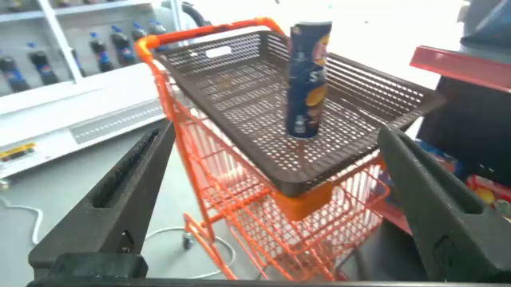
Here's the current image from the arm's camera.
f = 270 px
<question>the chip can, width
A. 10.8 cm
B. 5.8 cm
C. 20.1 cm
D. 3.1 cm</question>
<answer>B. 5.8 cm</answer>
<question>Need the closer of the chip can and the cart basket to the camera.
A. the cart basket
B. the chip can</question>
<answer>B. the chip can</answer>
